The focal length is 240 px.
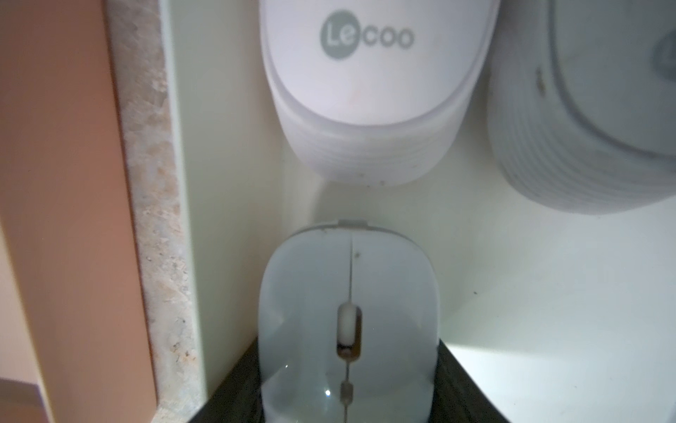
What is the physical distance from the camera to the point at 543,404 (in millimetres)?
104

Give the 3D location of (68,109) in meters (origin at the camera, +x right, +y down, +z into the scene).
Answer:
(-0.095, -0.032, 0.082)

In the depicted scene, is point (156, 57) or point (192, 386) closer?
point (156, 57)

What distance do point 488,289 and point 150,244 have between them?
0.147m

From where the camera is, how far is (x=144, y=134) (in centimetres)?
9.7

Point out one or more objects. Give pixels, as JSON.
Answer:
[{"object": "white mouse", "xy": [348, 311]}]

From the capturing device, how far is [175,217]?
0.340ft

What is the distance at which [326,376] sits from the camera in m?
0.073

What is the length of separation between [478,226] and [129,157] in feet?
0.469

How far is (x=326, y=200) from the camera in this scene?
95mm

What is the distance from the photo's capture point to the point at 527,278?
3.62 inches

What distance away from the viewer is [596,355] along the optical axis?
3.74 inches

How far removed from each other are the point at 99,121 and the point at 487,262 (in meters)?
0.158

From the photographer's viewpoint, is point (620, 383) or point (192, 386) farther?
point (192, 386)

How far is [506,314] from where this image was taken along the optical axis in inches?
3.83

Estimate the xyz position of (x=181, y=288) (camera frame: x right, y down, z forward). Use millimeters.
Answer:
(-75, 34, 112)

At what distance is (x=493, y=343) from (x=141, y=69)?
6.93 inches
